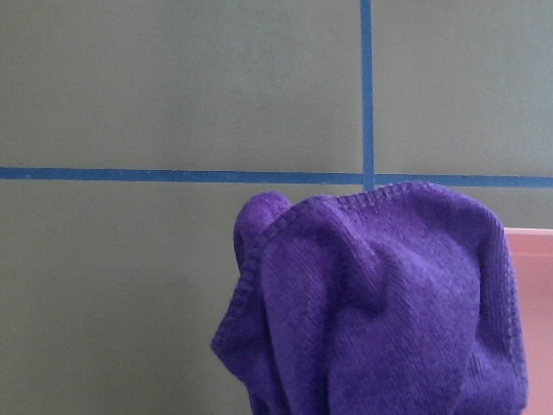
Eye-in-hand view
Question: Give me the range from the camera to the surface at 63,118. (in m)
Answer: 0.418 meters

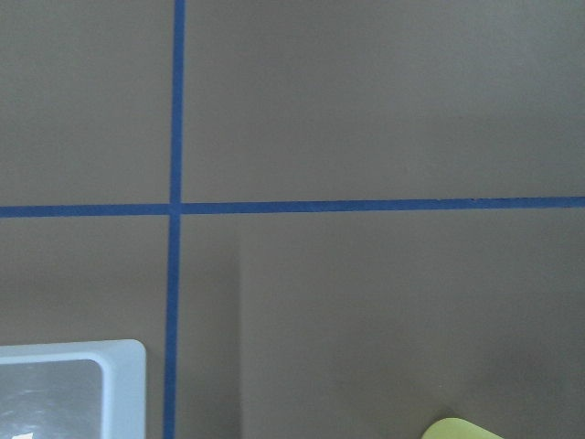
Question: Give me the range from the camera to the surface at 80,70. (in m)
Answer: 0.375 meters

